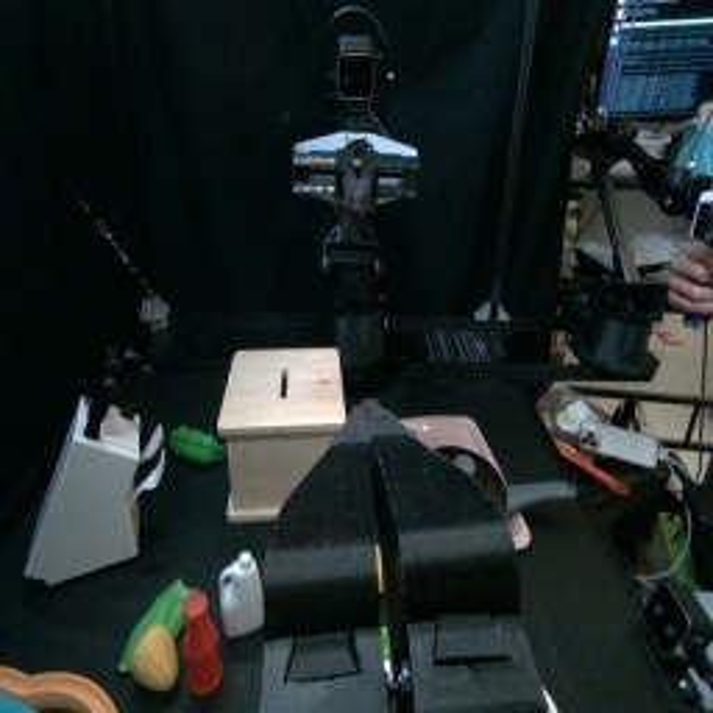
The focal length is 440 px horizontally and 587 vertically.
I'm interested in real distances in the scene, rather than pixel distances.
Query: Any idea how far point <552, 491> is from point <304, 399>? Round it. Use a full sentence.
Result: Going straight from point <552, 491> to point <304, 399> covers 31 cm.
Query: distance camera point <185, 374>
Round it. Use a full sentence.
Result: From the lens, point <185, 374> is about 73 cm away.
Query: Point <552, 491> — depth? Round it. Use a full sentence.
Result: From the viewpoint of this photo, point <552, 491> is 52 cm away.
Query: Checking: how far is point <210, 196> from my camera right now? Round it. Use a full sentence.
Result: The camera is separated from point <210, 196> by 87 cm.
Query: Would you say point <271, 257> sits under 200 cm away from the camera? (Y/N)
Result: Y
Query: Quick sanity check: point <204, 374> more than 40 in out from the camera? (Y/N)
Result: N
